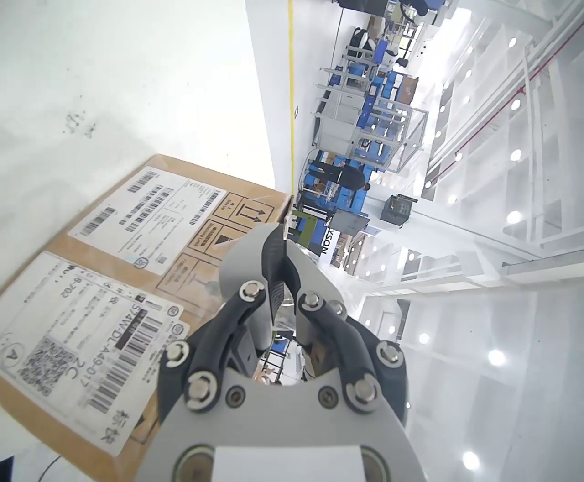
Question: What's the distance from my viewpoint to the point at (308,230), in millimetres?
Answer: Somewhere near 1145 millimetres.

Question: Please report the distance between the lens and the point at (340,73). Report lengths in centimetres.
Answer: Approximately 332.4 centimetres.

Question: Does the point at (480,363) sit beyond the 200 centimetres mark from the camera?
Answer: Yes.

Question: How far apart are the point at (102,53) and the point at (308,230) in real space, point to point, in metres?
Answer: It comes to 1.029 metres.

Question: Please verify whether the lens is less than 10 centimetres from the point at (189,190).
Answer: No.

